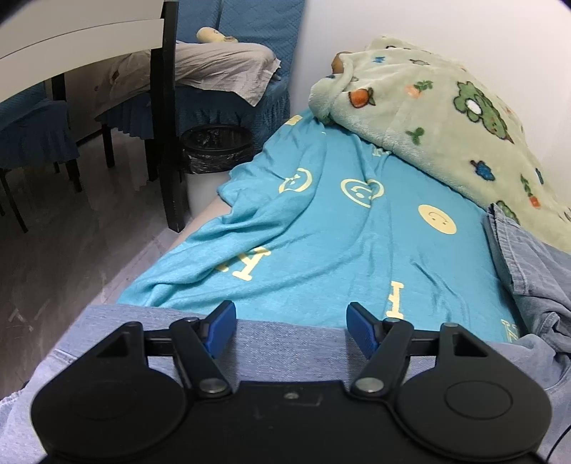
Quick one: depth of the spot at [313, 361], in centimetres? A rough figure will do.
15cm, roughly.
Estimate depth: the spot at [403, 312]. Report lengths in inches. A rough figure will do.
Approximately 9in.
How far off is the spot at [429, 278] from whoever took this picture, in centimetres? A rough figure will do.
Estimated at 26cm.
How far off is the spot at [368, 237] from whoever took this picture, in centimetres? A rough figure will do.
It's about 28cm away.
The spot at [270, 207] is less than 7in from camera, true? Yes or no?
No.
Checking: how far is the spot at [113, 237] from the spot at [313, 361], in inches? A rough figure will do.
Roughly 32in in a straight line.
